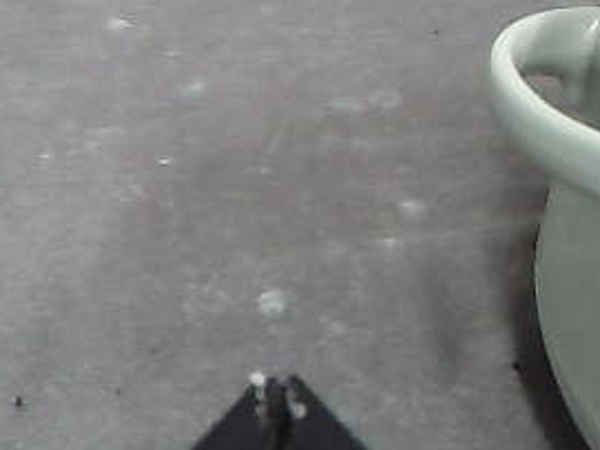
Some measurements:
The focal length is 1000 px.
Input: how much deeper in the frame is the spot at (40, 375) than the spot at (251, 395)
Output: ~6.9 inches
Input: how much deeper in the frame is the spot at (364, 118) than the spot at (260, 360)
Output: ~4.8 inches
Input: how much deeper in the frame is the spot at (71, 47) than the spot at (576, 384)
Output: ~9.2 inches
